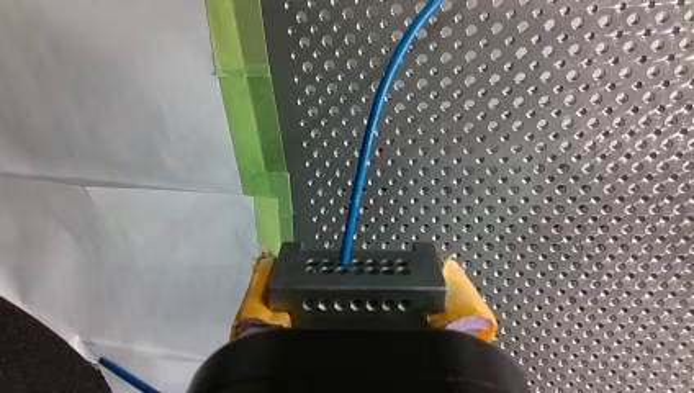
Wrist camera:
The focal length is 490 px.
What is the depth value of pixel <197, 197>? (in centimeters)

51.7 cm

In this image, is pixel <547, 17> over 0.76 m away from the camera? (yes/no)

No

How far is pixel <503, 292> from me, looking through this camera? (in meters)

0.501 m

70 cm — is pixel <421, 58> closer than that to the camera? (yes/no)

Yes

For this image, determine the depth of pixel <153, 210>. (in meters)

0.537 m

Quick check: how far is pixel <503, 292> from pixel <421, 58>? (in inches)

9.7 in

